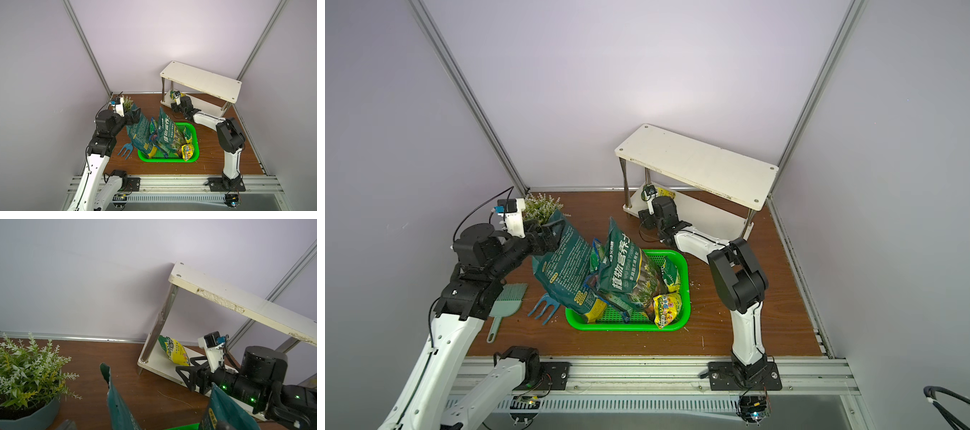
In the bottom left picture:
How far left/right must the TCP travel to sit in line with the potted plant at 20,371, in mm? 208 mm left
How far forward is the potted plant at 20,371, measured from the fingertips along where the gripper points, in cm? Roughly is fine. 13 cm
